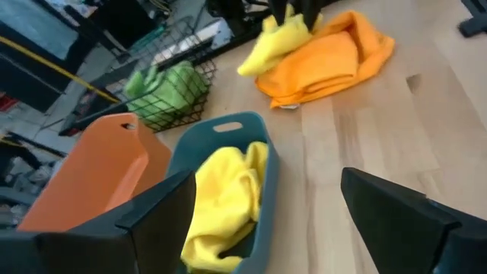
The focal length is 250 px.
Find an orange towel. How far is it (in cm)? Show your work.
Pixel: (342, 57)
Edge pixels: (275, 107), (375, 30)
Span in pixels = sqrt((375 - 275)**2 + (107 - 30)**2) = 126 px
Actual span ~ 18.3 cm
Depth = focal length * actual span / span in pixels = 250 * 18.3 / 126 = 36.3 cm
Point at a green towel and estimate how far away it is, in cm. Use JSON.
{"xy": [178, 84], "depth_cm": 48.1}
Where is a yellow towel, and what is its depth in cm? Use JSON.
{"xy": [230, 172], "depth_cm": 30.8}
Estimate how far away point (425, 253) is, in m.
0.063
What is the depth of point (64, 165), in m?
0.461
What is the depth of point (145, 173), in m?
0.400
